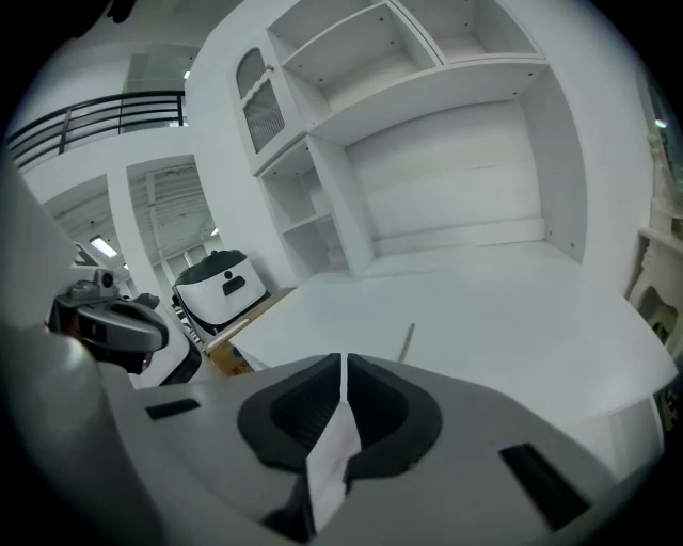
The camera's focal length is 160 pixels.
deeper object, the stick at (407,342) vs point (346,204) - Point (346,204).
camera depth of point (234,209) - 45.6 in.
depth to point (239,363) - 25.7 in.
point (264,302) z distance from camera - 38.3 in.
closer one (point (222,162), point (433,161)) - Point (433,161).
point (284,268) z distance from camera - 44.2 in.
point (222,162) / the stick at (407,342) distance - 66.9 in.
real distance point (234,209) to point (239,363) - 46.5 in.
